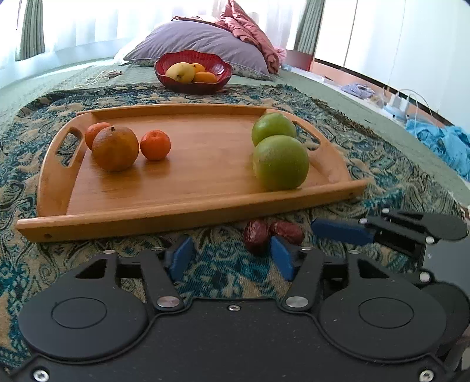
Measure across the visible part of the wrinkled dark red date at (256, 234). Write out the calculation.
True size ≈ 2.9 cm
Edges: (256, 219), (256, 255)
Size in the image = 255 - 219 = 36 px
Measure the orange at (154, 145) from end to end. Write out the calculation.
True size ≈ 3.5 cm
Edges: (144, 156), (166, 134)
Size in the image = sqrt((166 - 144)^2 + (156 - 134)^2) = 31 px
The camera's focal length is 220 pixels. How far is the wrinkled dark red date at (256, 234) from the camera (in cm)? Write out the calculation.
Depth = focal length * true size / size in the image = 220 * 2.9 / 36 = 17.7 cm
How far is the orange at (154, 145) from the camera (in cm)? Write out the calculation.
Depth = focal length * true size / size in the image = 220 * 3.5 / 31 = 24.8 cm
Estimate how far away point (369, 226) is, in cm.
15.4
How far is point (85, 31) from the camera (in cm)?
99.8
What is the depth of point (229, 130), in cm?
33.4
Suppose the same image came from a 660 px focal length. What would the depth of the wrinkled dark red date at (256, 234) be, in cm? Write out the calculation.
Depth = focal length * true size / size in the image = 660 * 2.9 / 36 = 53.2 cm
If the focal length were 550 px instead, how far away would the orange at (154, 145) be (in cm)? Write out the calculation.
Depth = focal length * true size / size in the image = 550 * 3.5 / 31 = 62.1 cm
